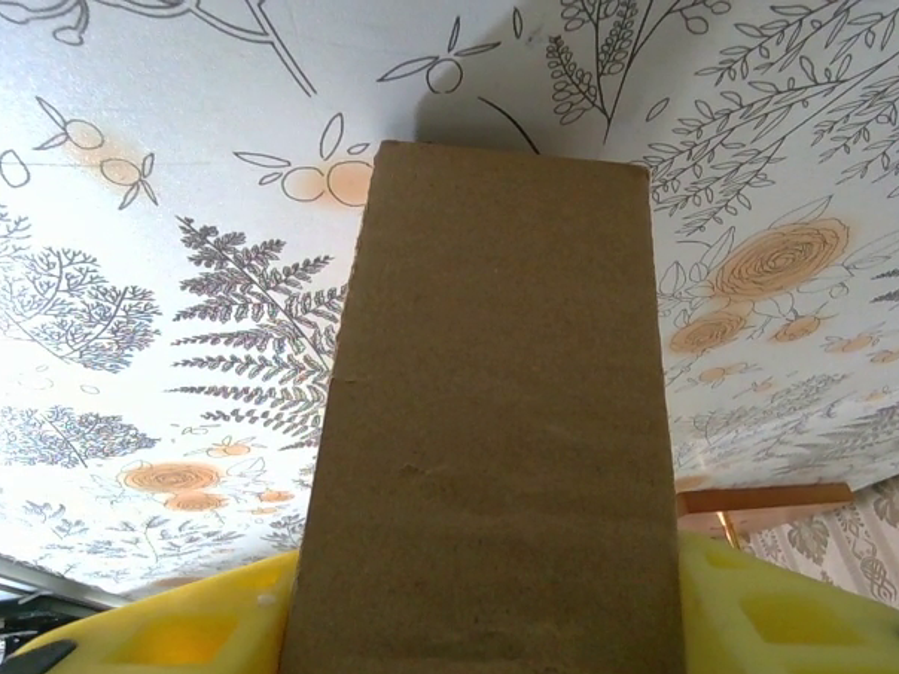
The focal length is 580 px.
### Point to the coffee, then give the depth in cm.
This photo doesn't show any coffee.

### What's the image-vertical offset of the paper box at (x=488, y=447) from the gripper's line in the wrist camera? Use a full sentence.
Seen from the wrist camera, the paper box at (x=488, y=447) sits off the gripper axis vertically, at 2.4 cm up.

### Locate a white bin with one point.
I don't see the white bin anywhere in the frame.

